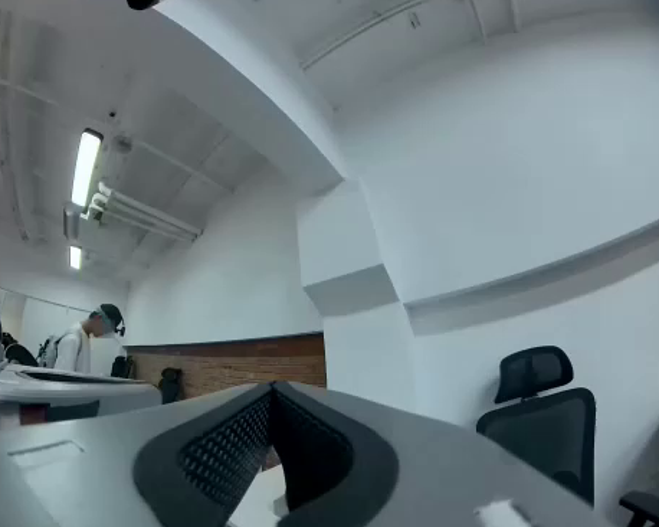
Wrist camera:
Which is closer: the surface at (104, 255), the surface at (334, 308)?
the surface at (334, 308)

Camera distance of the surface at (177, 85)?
0.53 m

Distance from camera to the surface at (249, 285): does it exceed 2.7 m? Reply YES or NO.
NO

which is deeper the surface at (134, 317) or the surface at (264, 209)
the surface at (134, 317)

